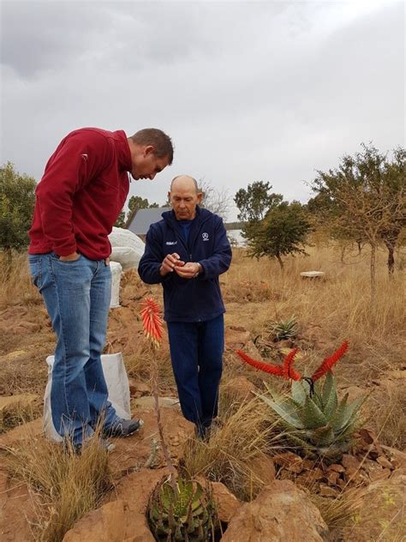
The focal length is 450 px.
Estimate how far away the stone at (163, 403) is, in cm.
346.5
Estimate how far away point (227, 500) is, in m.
2.012
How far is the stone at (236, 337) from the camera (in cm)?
540.4
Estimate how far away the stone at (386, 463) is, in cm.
261.3
